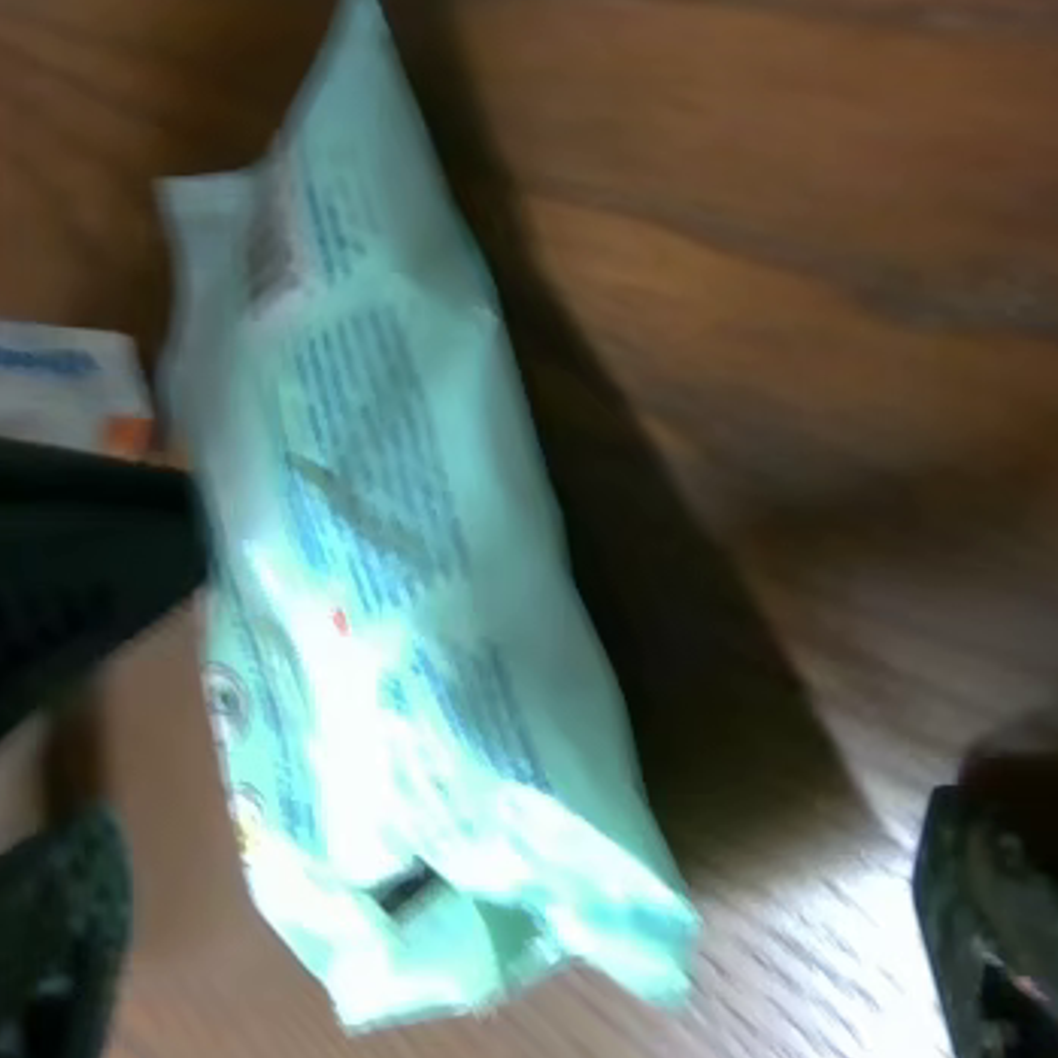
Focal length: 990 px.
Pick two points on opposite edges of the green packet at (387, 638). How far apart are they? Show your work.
Physical size ≈ 12.1 cm
Opposite edges: (236, 175), (504, 996)
Size in the image = √((504 − 236)² + (996 − 175)²) = 864 px
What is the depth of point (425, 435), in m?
0.117
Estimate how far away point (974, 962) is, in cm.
8.5
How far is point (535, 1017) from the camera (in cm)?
13.9
